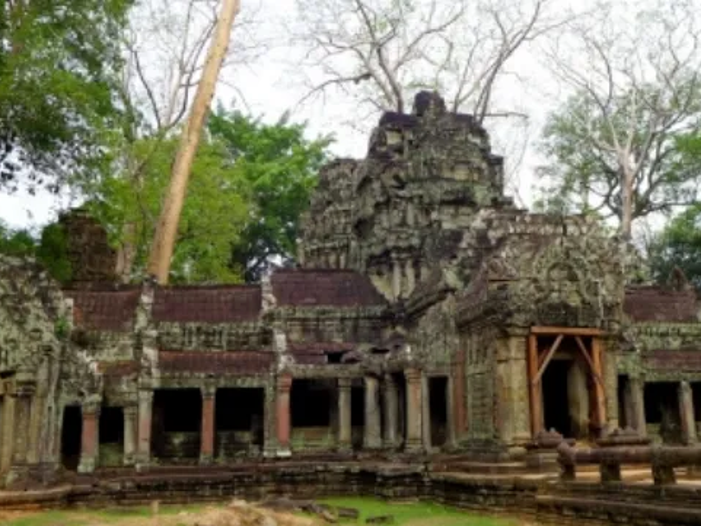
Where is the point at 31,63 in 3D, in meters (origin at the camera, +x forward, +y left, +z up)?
(23.03, 8.52, 5.34)

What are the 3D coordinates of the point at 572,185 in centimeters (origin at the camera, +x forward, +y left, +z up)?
(4206, -1122, 391)

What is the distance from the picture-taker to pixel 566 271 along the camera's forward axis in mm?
15747

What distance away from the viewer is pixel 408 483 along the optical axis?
1726cm

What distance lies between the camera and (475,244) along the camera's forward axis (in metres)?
20.7

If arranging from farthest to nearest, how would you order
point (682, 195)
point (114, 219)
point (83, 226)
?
point (682, 195) → point (114, 219) → point (83, 226)

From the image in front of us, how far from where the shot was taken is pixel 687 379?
2229cm

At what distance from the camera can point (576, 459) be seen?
1229 cm

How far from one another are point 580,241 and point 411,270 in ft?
26.7

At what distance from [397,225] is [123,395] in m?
9.56

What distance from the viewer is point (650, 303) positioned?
24826 millimetres

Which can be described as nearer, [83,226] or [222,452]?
[222,452]

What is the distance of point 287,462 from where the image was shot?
62.0ft

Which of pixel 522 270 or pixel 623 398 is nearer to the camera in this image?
pixel 522 270

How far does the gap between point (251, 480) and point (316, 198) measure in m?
19.1

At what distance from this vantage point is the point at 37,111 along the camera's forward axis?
77.7 feet

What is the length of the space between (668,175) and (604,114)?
510 centimetres

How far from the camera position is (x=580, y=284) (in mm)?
15731

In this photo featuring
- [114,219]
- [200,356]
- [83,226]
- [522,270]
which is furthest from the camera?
[114,219]

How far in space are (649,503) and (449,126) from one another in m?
16.5

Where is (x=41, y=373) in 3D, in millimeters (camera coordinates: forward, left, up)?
(17428, 6243, -2244)

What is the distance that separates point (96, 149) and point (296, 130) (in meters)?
24.0
